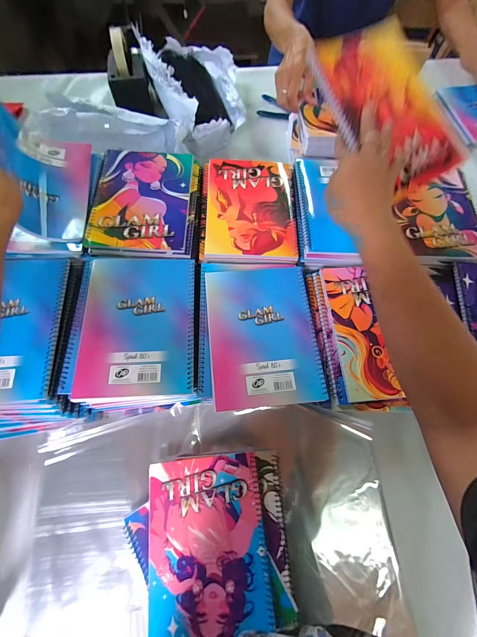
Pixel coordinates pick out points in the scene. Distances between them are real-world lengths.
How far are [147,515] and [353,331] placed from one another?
37.4cm

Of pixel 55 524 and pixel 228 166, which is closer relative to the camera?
pixel 55 524

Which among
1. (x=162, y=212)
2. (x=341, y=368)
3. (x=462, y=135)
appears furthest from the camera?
(x=462, y=135)

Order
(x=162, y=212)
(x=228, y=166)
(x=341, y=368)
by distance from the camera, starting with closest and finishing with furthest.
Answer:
1. (x=341, y=368)
2. (x=162, y=212)
3. (x=228, y=166)

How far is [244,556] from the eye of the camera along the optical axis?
35.7cm

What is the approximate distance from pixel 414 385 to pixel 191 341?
10.33 inches

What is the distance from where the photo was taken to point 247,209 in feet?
1.51

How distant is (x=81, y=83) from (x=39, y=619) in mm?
1011

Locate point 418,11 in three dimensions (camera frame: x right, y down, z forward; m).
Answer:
(0.687, -1.166, 1.038)

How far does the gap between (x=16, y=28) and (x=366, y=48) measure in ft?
6.19

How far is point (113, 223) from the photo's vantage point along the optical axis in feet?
1.41

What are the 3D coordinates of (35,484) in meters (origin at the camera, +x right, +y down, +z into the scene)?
(-0.283, 0.232, 0.400)

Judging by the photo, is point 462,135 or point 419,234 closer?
point 419,234

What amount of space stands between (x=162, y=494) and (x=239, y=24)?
278.9 cm

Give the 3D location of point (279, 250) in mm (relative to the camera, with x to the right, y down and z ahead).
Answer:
(65, -107, 436)

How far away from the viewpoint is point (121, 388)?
355 millimetres

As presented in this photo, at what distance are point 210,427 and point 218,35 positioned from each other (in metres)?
2.73

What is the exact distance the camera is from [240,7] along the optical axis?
1885 mm

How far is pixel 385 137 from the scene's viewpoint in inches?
13.10

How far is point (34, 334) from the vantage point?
1.223 ft

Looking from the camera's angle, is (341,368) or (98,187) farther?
(98,187)

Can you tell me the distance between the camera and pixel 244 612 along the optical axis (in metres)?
0.34

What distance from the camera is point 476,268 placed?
0.44 m
